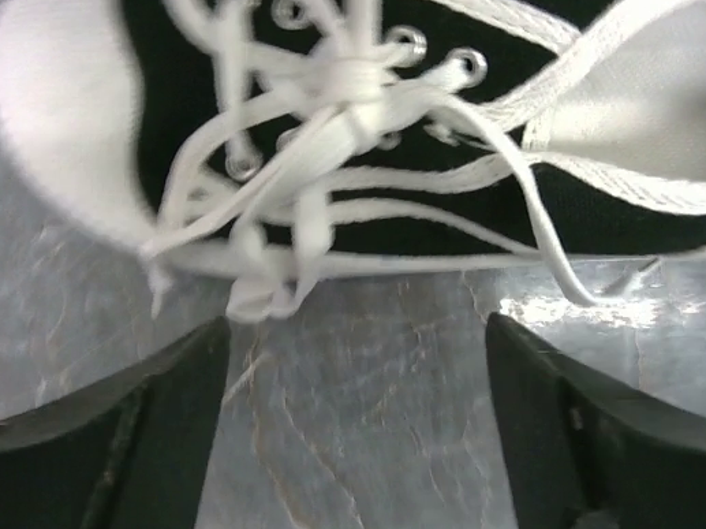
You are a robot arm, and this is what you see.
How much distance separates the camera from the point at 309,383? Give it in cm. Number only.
19.4
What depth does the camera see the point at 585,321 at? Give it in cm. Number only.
18.2
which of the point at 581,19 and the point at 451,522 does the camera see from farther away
point at 451,522
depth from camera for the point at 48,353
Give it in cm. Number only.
20.2
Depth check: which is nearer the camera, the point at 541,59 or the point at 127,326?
point at 541,59
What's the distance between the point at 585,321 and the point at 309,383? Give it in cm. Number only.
9.9
